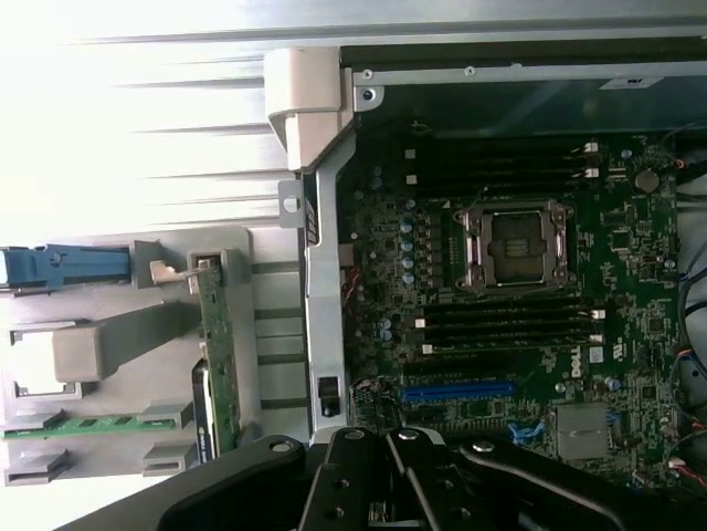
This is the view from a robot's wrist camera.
Q1. What's the camera's distance to point (446,220) in centimeters?
A1. Around 36.0 centimetres

Q2. Please tell me the depth of point (302,419) as seen from the camera. In centimeters, please.
A2. Around 38.1 centimetres

Q3. How much distance separates the camera from point (631,297) in centimeters?
A3. Around 36.8 centimetres

Q4. What's the camera depth reading for point (392,280) in centimeters?
A4. Around 36.0 centimetres

